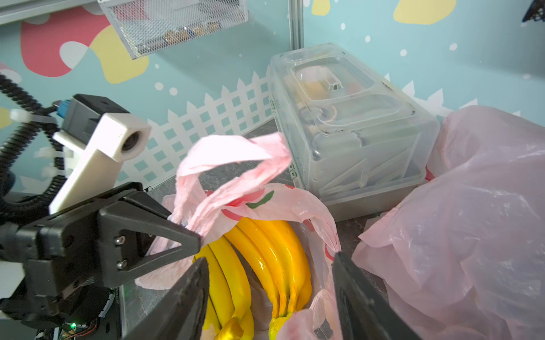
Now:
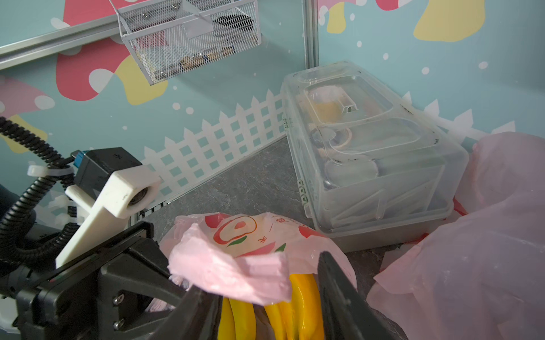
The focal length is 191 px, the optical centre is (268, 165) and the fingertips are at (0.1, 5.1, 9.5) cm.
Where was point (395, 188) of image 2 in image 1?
[377, 157]
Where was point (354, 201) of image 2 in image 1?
[341, 171]
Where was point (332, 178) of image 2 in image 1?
[321, 149]
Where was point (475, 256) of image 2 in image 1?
[443, 207]
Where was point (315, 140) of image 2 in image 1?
[304, 117]
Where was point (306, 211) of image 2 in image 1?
[295, 184]
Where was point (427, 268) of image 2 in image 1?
[404, 222]
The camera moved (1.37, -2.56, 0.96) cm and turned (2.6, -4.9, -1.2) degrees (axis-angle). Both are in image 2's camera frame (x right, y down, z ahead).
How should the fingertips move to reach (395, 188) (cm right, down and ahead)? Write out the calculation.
In image 1: (377, 157)
Lens distortion: small, but non-square pixels can throw off triangulation
Depth by eye: about 27.4 cm
Right of the camera: about 18.4 cm
Down from the camera: about 3.1 cm
Offset = (right, down, depth) - fingertips = (18.4, 3.1, 27.4) - (0.1, 5.1, 9.5) = (18.3, -2.0, 17.9) cm
Would closing now pinch that exact spot? no
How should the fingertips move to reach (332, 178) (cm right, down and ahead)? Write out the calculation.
In image 1: (321, 149)
Lens distortion: small, but non-square pixels can throw off triangulation
Depth by eye: about 26.8 cm
Right of the camera = (x - centre x) * depth / focal length = (332 - 268) * 26.8 / 191 = 9.0 cm
Down from the camera = (y - centre y) * depth / focal length = (178 - 165) * 26.8 / 191 = 1.8 cm
Offset = (right, down, depth) - fingertips = (9.0, 1.8, 26.8) - (0.1, 5.1, 9.5) = (8.9, -3.3, 17.3) cm
Would closing now pinch that exact spot? no
